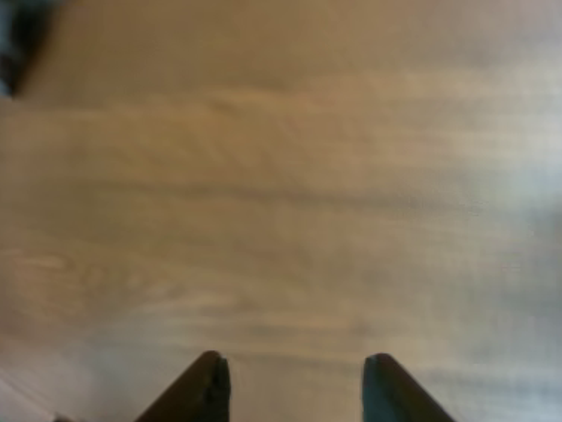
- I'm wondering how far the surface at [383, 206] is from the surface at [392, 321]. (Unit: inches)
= 2.9
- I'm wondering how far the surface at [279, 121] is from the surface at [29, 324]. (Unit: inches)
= 18.1
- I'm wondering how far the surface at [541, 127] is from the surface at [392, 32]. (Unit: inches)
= 4.0
